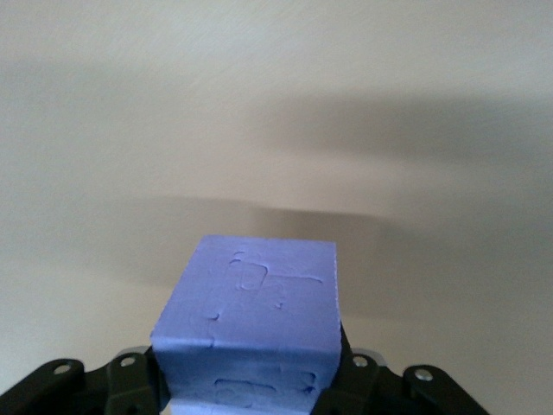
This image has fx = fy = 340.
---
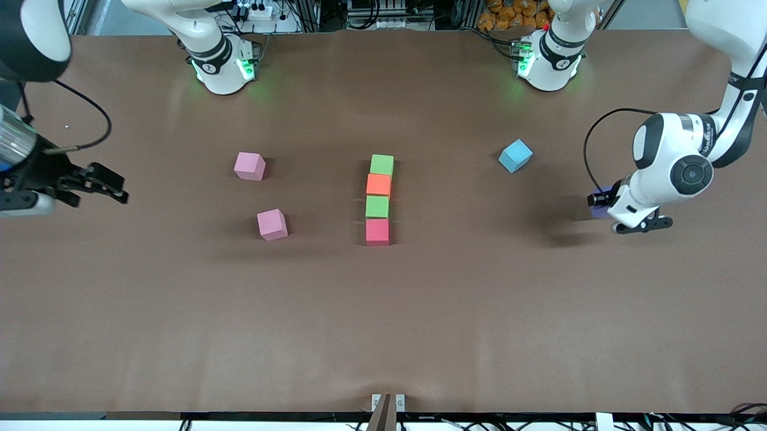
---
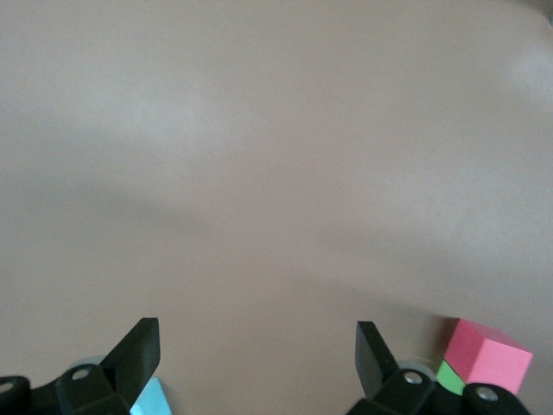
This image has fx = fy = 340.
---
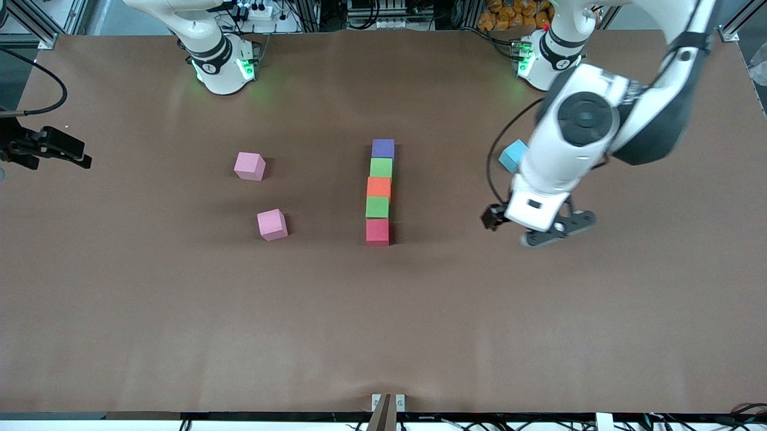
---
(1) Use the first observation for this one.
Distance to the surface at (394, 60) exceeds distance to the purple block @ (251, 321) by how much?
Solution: 2.7 in
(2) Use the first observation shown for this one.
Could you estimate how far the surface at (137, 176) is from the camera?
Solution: 8.7 in
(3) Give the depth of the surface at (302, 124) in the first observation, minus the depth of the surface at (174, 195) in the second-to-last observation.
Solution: -9.7 in
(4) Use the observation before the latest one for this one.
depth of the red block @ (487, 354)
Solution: 14.7 in
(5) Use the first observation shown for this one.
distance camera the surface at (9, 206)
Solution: 9.6 in
